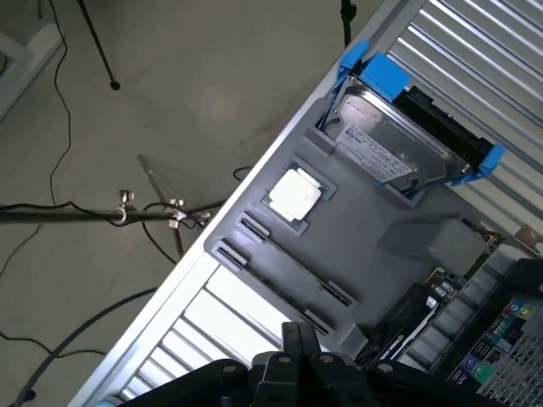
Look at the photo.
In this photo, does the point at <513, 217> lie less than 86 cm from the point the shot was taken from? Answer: Yes
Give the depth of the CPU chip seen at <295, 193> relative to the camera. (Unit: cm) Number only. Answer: 34.0
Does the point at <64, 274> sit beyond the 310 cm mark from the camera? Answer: No
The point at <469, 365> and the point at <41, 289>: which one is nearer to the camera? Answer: point at <469, 365>
